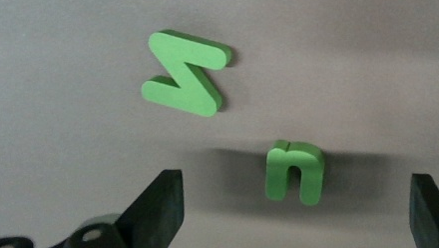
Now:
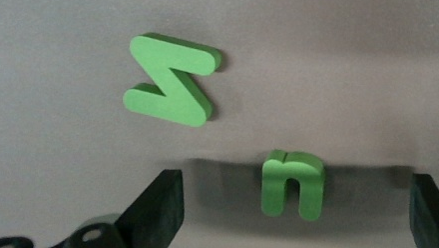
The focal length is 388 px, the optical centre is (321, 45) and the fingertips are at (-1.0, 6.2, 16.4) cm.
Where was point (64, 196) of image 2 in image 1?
[83, 179]
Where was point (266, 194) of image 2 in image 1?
[270, 180]
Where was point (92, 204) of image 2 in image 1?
[109, 187]
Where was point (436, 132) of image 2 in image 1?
[428, 126]
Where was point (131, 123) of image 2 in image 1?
[147, 112]
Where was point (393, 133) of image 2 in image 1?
[388, 126]
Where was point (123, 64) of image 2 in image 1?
[141, 58]
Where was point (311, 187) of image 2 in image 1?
[311, 174]
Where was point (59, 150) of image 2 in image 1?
[80, 135]
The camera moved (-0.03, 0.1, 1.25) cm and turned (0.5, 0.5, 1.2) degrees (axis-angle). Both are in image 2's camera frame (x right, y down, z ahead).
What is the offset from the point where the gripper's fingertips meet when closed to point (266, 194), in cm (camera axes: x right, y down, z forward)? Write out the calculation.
Match in image 1: (270, 180)
Lens distortion: small
Corrected for the turn = (270, 180) rotated by (-0.5, -0.5, -1.2) degrees = (269, 185)
Disparity in y = 185 − 194 = -9 px, too small to triangulate
Depth ≈ 14.7 cm
Right of the camera = (x − centre x) × depth / focal length = (266 − 321) × 14.7 / 388 = -2.1 cm
Down from the camera = (y − centre y) × depth / focal length = (194 − 45) × 14.7 / 388 = 5.6 cm
From the fingertips = (right, down, depth) − fingertips = (-2.1, 5.6, 14.7) − (-1.0, 6.2, 16.4) = (-1.1, -0.6, -1.7) cm
Is that point where the fingertips would close? yes
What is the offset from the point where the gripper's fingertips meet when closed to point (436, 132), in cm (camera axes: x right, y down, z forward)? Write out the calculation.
Match in image 1: (428, 126)
Lens distortion: small
Corrected for the turn = (428, 126) rotated by (-0.5, -0.5, -1.2) degrees = (426, 127)
Disparity in x = 426 − 436 = -10 px
Pixels from centre = 426 − 321 = 105 px
Depth = (focal length × move right − pixels from centre × move ahead) / disparity = (388 × (-0.03) − 105 × 1.25) / (-10) = (-11.64 − 131.25) / (-10) = -142.89 / (-10) = 14.3 cm
Right of the camera = (x − centre x) × depth / focal length = (436 − 321) × 14.3 / 388 = 4.2 cm
Down from the camera = (y − centre y) × depth / focal length = (132 − 45) × 14.3 / 388 = 3.2 cm
From the fingertips = (right, down, depth) − fingertips = (4.2, 3.2, 14.3) − (-1.0, 6.2, 16.4) = (5.2, -3.0, -2.1) cm
Is that point where the fingertips would close? no
